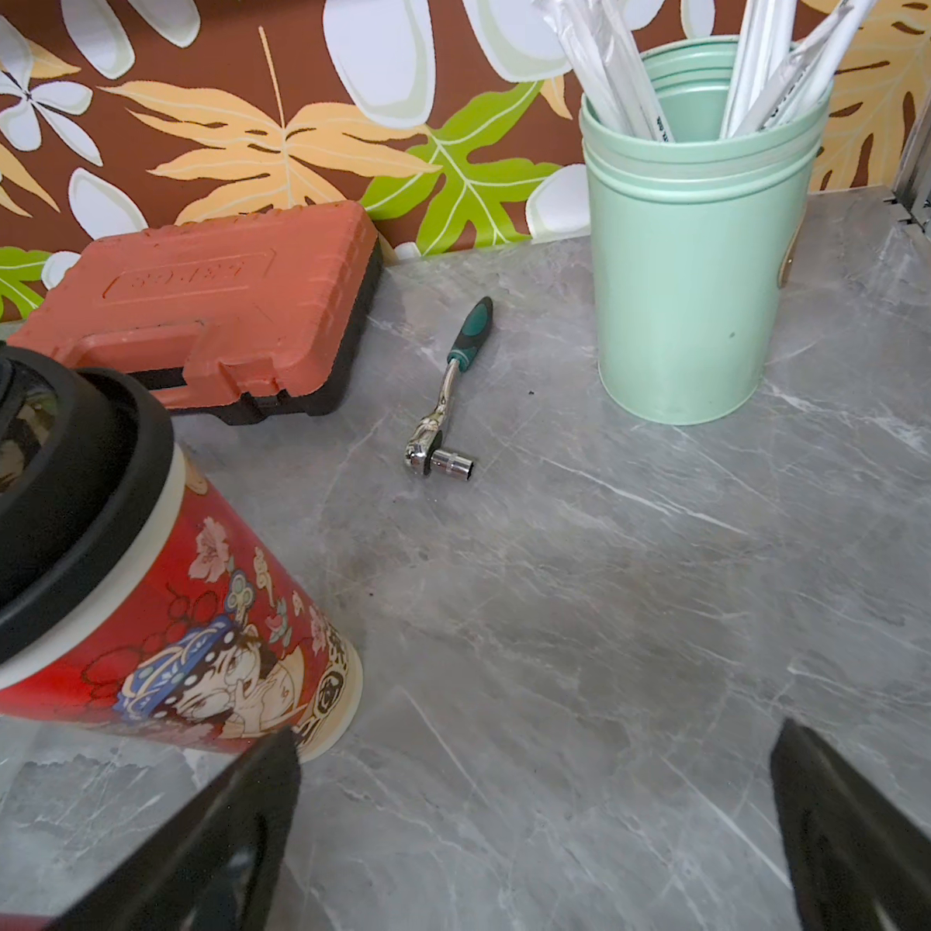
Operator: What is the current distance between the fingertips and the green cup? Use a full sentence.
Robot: Measured at the fingertips, my distance to the green cup is 8.3 inches.
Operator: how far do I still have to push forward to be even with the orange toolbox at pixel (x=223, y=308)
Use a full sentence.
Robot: Depth-wise, along the approach, the orange toolbox lies in front of the fingers by 12.5 inches.
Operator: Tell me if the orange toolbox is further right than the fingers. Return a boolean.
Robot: False
